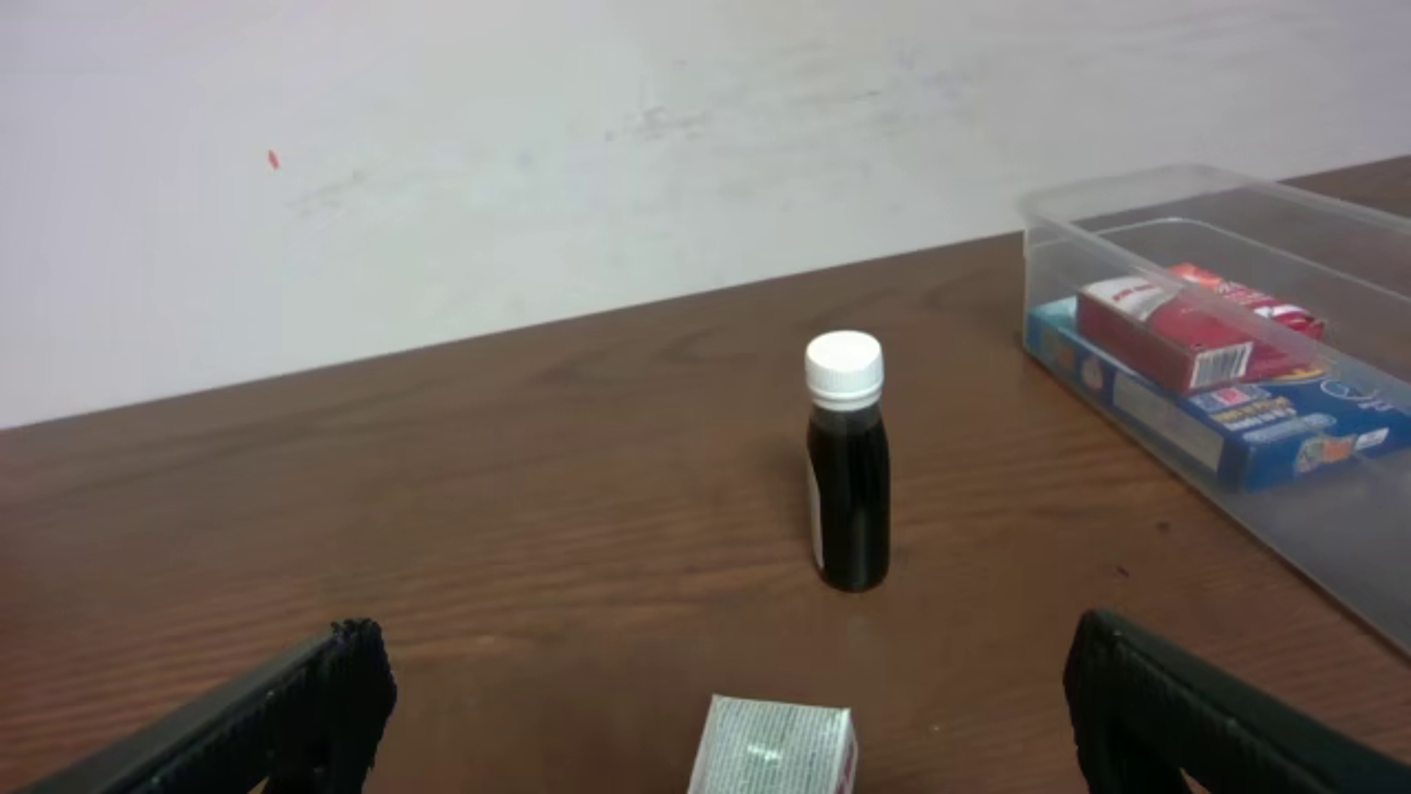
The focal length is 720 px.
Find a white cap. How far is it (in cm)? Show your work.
Position in the image: (845, 351)
Edge pixels: (844, 331), (844, 409)
Apparent size = 409 - 331 = 78 px
Physical size ~ 3.1 cm
Distance = focal length * physical size / apparent size = 720 * 3.1 / 78 = 28.6 cm
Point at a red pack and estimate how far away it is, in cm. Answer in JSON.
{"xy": [1138, 320], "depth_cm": 35.8}
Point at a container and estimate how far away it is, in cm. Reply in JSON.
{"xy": [1290, 442], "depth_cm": 28.4}
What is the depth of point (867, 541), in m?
0.31
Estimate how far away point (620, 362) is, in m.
0.54
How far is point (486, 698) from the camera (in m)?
0.30
